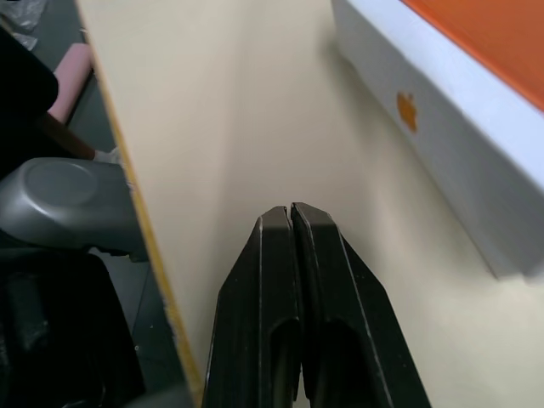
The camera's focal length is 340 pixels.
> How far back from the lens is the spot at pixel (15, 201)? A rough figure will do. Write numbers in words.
Twenty-nine centimetres
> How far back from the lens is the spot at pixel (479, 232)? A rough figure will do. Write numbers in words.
Nine centimetres
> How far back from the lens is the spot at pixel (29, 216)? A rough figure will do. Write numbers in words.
Twenty-nine centimetres
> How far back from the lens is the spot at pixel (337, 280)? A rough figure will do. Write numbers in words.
Six centimetres
